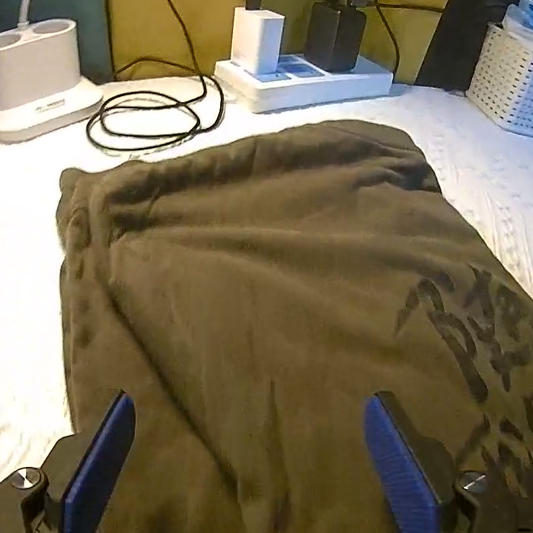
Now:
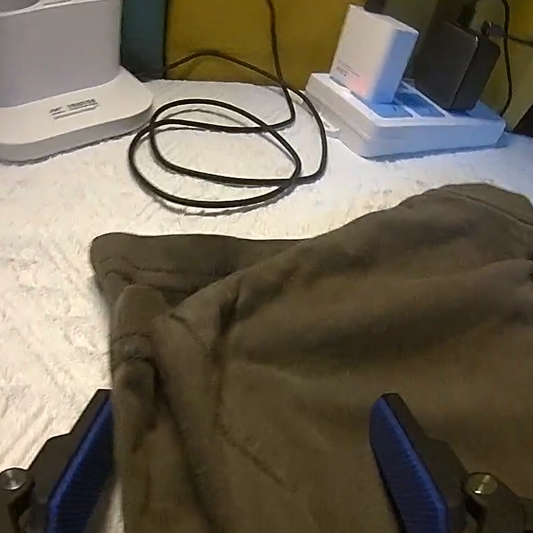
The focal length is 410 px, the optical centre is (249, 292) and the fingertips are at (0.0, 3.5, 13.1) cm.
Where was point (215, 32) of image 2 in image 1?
[146, 44]
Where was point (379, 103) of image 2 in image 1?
[263, 73]
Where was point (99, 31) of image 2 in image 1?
[63, 52]
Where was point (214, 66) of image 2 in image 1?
[149, 68]
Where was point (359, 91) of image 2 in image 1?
[248, 68]
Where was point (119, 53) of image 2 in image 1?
[79, 66]
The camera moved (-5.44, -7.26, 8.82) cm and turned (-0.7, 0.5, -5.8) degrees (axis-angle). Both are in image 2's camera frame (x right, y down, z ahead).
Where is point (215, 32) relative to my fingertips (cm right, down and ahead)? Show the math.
In image 1: (146, 44)
Lens distortion: too large to triangulate
Estimated depth: about 24.3 cm
Right of the camera: about -2.3 cm
Down from the camera: about -18.1 cm
From the fingertips = (right, down, depth) - fingertips = (-2.3, -18.1, 24.3) - (0.0, 3.5, 13.1) = (-2.3, -21.6, 11.2) cm
Between the fingers? no
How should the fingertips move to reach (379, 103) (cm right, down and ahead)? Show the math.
In image 1: (263, 73)
Lens distortion: too large to triangulate
Estimated depth: about 23.9 cm
Right of the camera: about 8.6 cm
Down from the camera: about -12.4 cm
From the fingertips = (right, down, depth) - fingertips = (8.6, -12.4, 23.9) - (0.0, 3.5, 13.1) = (8.6, -15.9, 10.8) cm
Between the fingers? no
